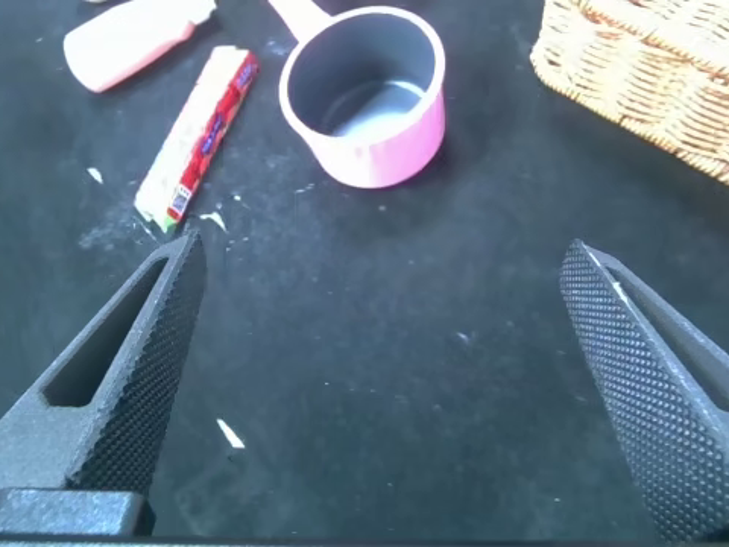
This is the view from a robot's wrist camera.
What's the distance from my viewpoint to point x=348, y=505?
~9.5 inches

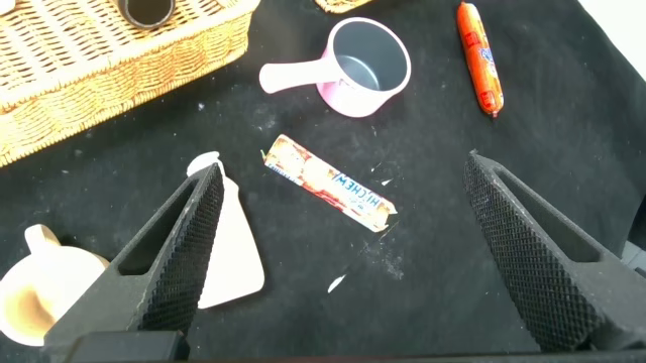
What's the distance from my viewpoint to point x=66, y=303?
~8.5 inches

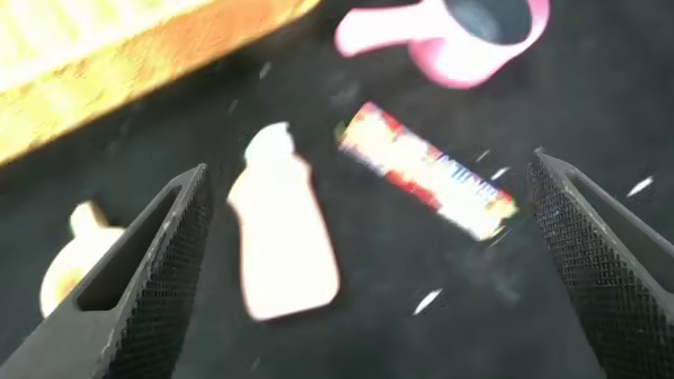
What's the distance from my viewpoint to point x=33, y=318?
~9.4 inches

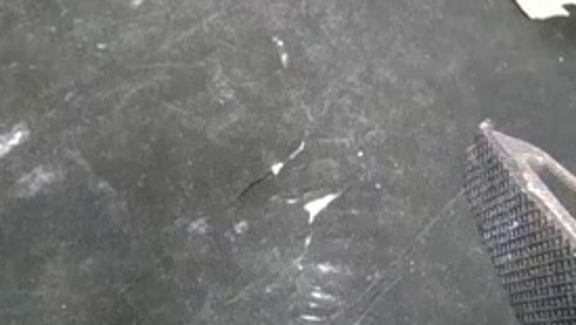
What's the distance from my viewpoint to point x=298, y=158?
~9.5 inches

